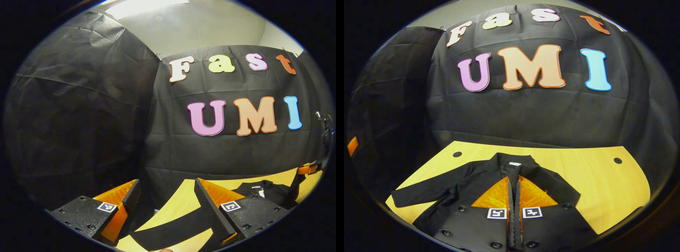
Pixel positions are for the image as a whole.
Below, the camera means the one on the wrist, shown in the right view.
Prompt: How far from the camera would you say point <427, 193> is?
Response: 0.256 metres

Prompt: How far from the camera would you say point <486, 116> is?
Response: 0.797 metres

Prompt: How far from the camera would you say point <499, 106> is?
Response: 0.739 metres

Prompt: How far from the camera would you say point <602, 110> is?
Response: 0.497 metres

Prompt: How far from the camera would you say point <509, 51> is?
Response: 0.567 metres

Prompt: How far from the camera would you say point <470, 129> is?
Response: 0.882 metres

